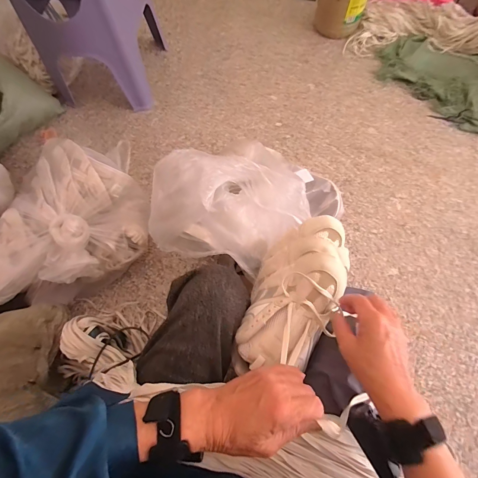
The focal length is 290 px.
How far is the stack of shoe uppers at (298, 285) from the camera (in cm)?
44.7
